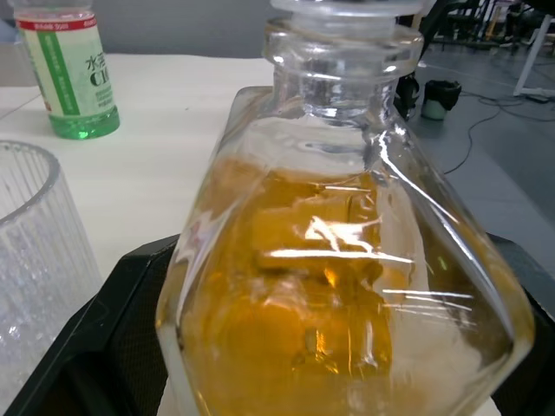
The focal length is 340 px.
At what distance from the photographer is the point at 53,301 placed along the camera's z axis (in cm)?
11.2

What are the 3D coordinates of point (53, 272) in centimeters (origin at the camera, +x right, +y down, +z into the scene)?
(-7.2, 2.1, 10.9)

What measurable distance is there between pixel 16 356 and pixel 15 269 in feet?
0.11

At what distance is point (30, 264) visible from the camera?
0.10 m

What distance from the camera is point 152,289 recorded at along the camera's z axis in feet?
0.20

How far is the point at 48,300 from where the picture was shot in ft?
0.36

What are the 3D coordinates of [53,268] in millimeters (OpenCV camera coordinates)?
(-72, 19, 108)

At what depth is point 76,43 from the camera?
290mm

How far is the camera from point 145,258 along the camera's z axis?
0.07 metres

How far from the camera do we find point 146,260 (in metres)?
0.07

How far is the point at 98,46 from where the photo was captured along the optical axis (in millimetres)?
312

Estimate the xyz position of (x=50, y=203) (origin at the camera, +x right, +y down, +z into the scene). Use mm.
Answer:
(-68, -1, 101)

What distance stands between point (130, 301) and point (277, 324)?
0.082ft

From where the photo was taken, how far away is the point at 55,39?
28.1 cm
